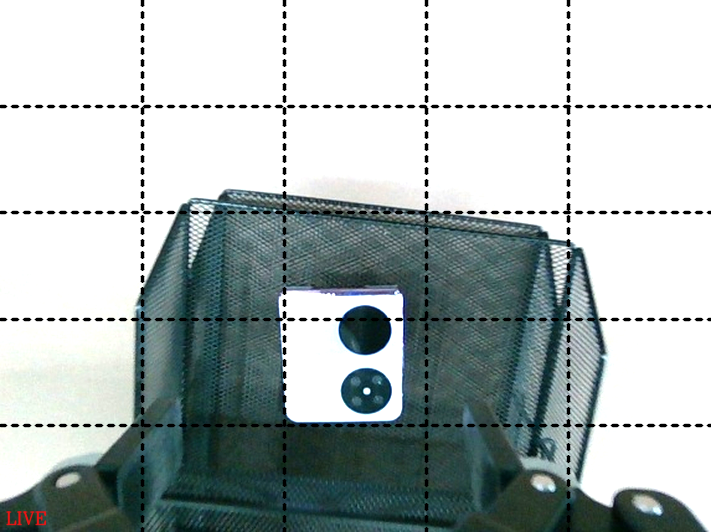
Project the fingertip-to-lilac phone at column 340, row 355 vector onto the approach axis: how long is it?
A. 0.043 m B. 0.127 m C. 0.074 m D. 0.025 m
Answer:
B
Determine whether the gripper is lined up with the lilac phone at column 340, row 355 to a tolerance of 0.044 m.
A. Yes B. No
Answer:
A
